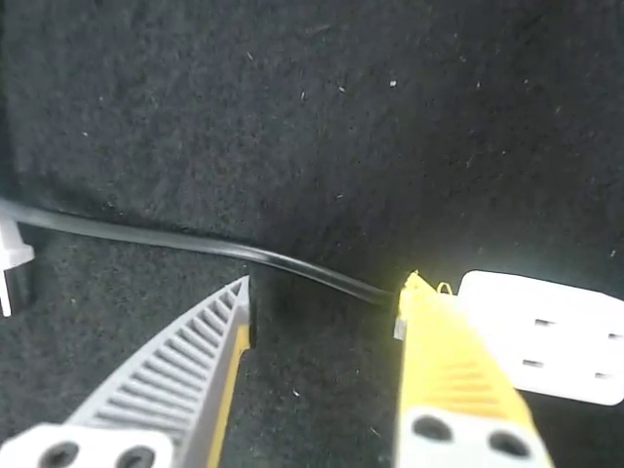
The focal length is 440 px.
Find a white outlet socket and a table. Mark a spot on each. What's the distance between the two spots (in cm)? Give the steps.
White outlet socket: pixel (546, 336), depth ≈ 12.1 cm
Table: pixel (341, 117), depth ≈ 13.0 cm
Gap across the image ≈ 8.2 cm
Depth gap = 13.0 − 12.1 = 0.9 cm
Straight-line distance = √(gap across the image² + depth gap²) = √(8.2² + 0.9²) = 8.2 cm
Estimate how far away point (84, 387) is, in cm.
13.8
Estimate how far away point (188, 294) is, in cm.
13.5
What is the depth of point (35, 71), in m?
0.125
